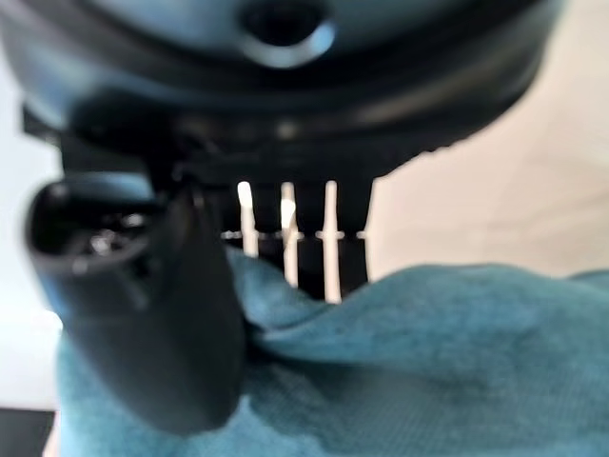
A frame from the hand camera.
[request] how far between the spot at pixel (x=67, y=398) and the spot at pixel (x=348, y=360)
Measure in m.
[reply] 0.096
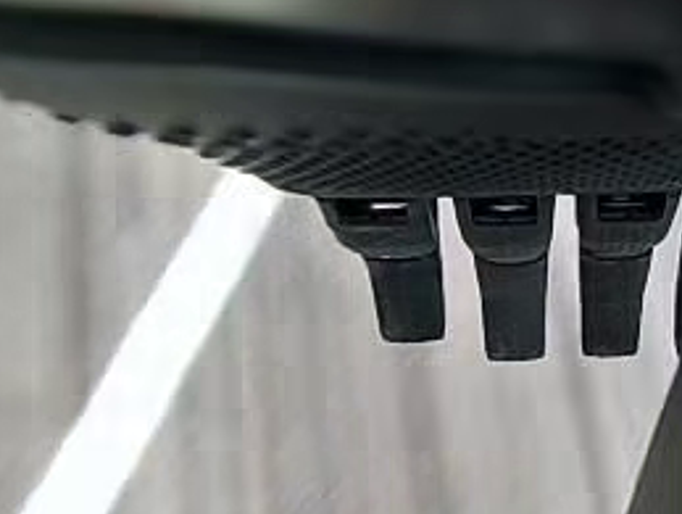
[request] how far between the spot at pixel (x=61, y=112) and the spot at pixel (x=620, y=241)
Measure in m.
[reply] 0.083
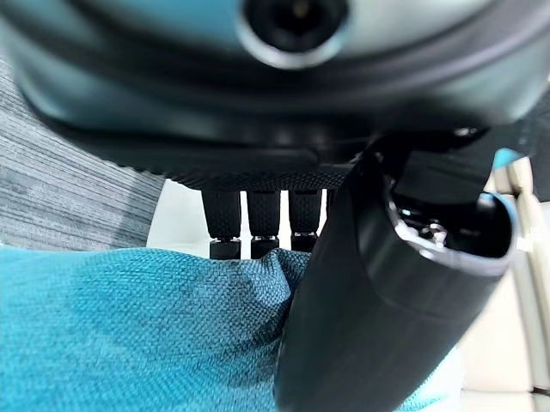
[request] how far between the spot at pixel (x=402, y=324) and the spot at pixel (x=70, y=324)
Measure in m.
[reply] 0.113
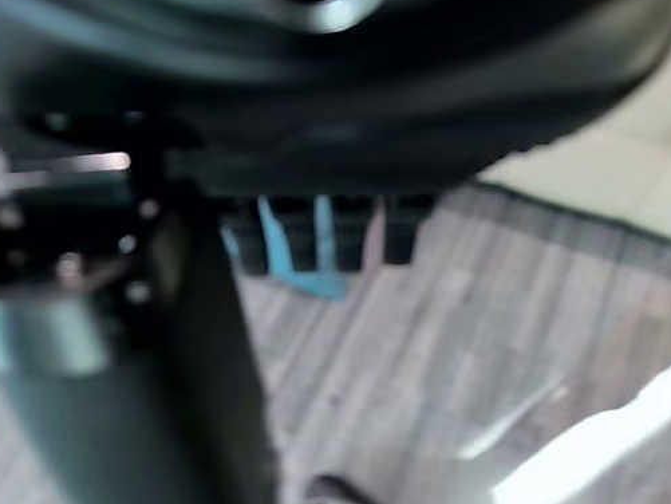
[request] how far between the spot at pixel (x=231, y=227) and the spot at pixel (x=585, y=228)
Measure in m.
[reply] 0.693
